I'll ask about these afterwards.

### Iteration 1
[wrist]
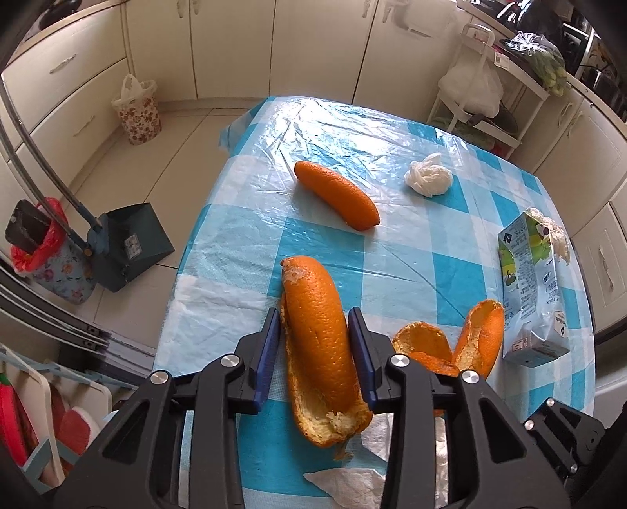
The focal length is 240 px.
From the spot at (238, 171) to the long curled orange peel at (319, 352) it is 14.9 cm.

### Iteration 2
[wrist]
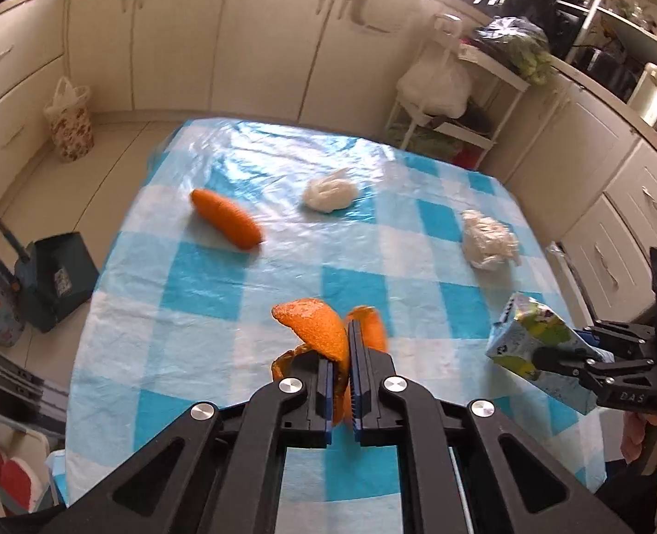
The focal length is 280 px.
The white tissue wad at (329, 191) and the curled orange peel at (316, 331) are 17.9 cm apart.
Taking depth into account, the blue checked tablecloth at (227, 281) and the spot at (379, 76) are 99.4 cm apart.
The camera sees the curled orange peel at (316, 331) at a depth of 9.7 cm.
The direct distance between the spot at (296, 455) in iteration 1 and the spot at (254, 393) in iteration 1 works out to 6.2 cm.
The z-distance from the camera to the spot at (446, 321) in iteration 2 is 22.1 cm.

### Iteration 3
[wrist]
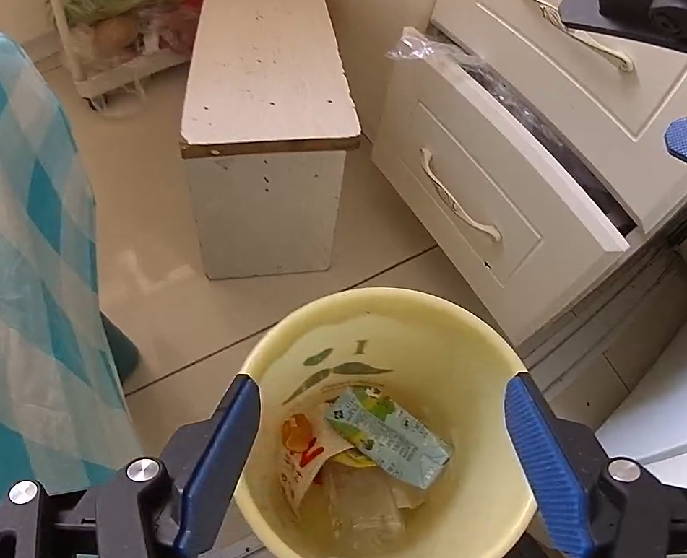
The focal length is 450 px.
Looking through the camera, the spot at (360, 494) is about 38.6 cm away.
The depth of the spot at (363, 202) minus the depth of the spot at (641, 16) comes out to 60.0 cm.
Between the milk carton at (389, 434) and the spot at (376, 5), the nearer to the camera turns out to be the milk carton at (389, 434).

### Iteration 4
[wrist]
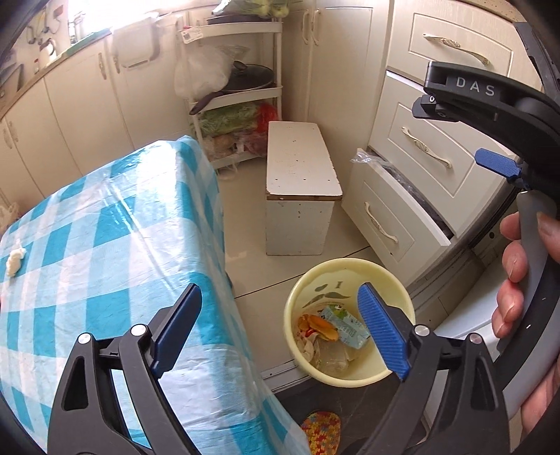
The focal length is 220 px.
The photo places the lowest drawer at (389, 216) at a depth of 46.8 cm.
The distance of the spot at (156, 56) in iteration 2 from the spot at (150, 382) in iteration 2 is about 114.5 cm.
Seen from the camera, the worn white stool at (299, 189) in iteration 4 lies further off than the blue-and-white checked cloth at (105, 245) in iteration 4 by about 29.4 cm.
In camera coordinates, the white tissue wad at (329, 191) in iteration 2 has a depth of 25.2 cm.
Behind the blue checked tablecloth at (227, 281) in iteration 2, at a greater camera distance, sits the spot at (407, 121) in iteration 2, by 68.0 cm.
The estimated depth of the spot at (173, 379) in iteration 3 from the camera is 51.5 cm.
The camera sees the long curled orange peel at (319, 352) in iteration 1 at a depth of 10.1 cm.
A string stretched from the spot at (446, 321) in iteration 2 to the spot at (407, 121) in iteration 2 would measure 86.9 cm.
